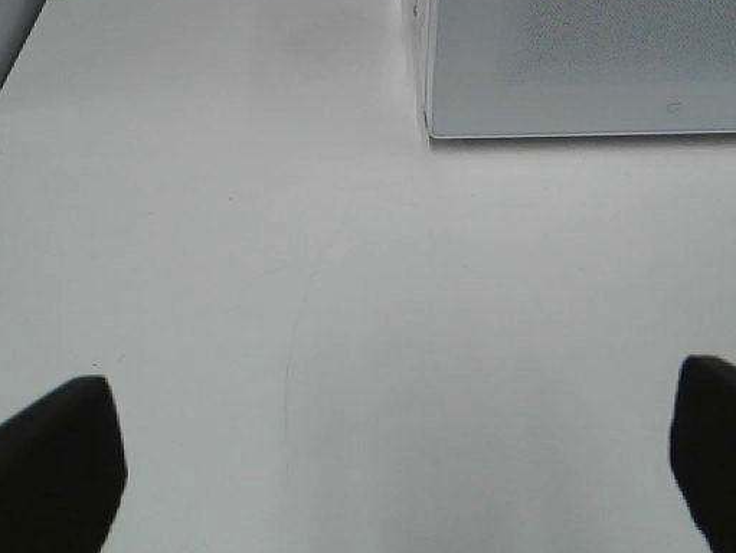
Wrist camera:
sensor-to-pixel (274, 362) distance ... 418 mm
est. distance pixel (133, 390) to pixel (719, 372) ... 355 mm
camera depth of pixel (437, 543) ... 347 mm
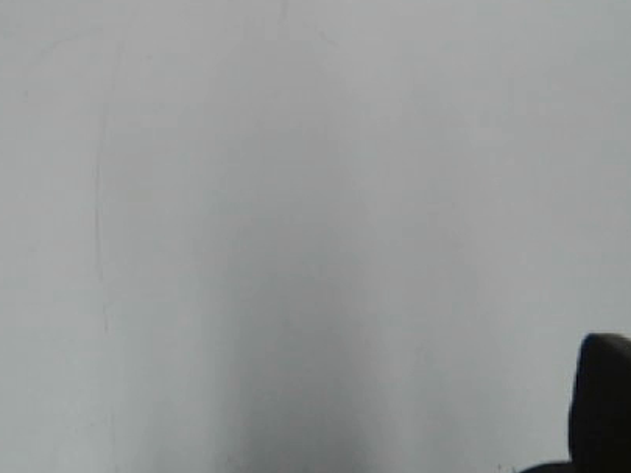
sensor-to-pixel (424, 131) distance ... 366 mm
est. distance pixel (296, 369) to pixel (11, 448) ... 118 mm
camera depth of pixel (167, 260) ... 332 mm
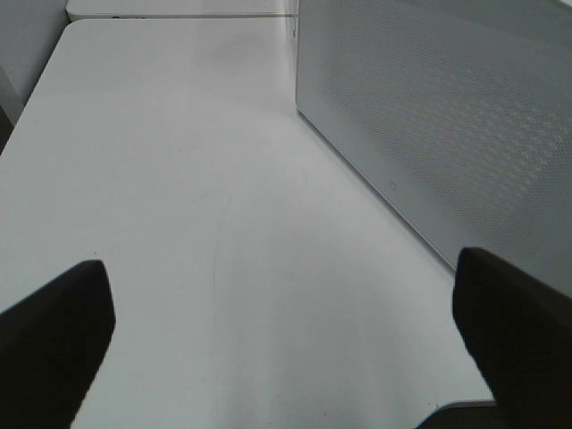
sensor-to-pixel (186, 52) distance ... 633 mm
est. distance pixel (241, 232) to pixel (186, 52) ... 331 mm
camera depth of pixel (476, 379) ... 341 mm
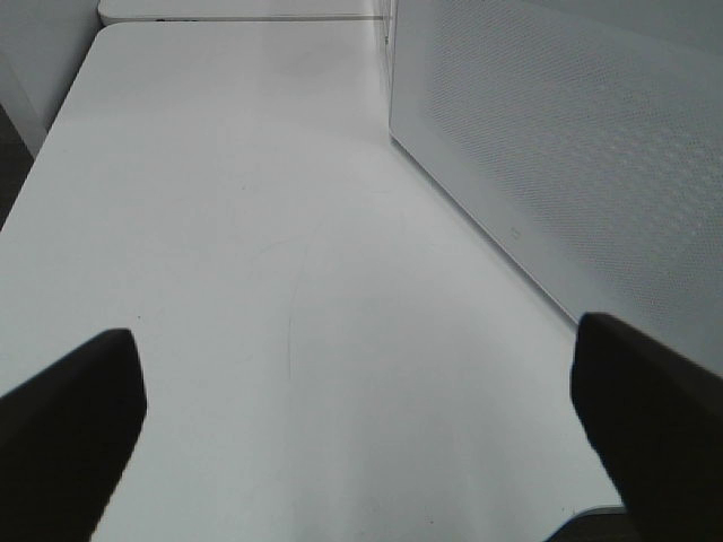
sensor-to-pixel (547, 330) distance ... 409 mm
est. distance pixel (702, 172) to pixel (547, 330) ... 167 mm
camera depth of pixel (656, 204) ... 309 mm
